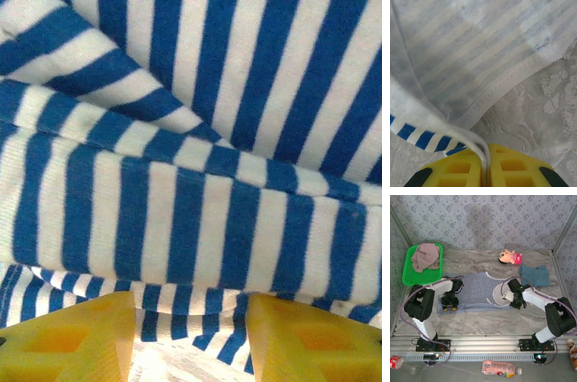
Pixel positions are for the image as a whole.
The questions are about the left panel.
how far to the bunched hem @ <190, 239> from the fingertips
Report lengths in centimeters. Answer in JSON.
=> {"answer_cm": 3.7}
